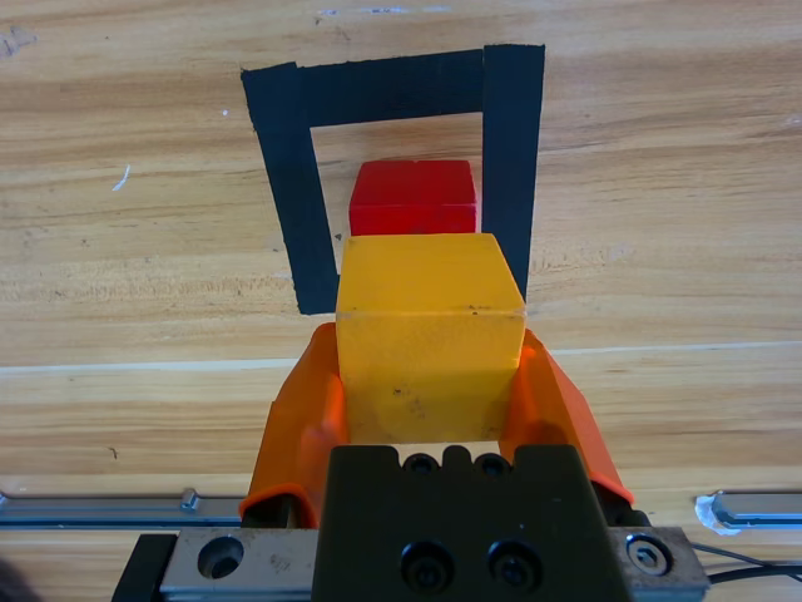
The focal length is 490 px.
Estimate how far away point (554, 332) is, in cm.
22.6
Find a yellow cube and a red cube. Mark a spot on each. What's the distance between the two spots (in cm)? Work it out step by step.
Yellow cube: at (430, 304), depth ≈ 11.2 cm
Red cube: at (402, 197), depth ≈ 15.6 cm
Gap across the image ≈ 3.5 cm
Depth gap = 15.6 − 11.2 = 4.4 cm
Distance = √(gap across the image² + depth gap²) = √(3.5² + 4.4²) = 5.6 cm
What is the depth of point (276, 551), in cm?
7.7
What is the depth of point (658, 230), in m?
0.194
